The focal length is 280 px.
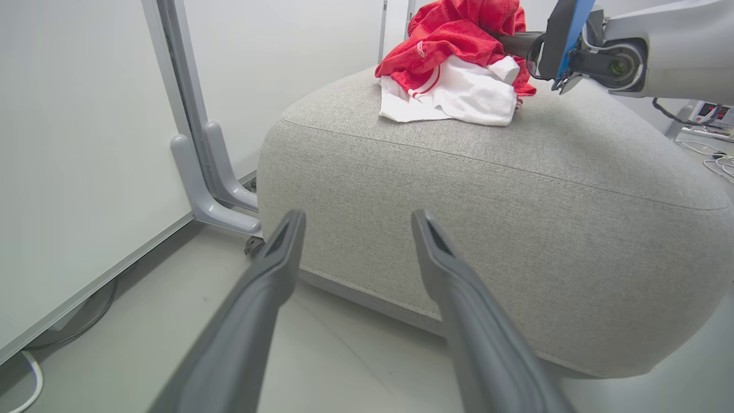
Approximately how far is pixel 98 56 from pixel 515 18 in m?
0.56

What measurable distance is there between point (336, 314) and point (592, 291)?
387mm

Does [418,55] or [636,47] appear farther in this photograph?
[418,55]

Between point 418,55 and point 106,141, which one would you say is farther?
point 106,141

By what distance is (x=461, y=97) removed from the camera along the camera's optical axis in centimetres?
31.4

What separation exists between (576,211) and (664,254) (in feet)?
0.27

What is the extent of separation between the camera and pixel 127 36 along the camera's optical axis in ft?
1.32

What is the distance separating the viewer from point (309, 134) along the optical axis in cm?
35.0

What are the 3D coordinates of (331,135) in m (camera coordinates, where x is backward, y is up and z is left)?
(-0.339, 0.076, 0.043)

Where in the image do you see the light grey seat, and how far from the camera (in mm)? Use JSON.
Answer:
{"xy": [487, 201], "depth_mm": 280}

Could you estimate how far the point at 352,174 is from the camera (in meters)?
0.33

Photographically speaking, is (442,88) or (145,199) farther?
(145,199)

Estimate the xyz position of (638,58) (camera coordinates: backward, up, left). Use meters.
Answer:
(-0.232, 0.121, -0.235)

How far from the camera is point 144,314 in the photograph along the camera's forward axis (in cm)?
48.2

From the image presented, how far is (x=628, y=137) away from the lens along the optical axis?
0.971 ft

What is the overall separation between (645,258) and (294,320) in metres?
0.48

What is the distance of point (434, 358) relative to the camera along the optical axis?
0.45 meters

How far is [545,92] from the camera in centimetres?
38.2
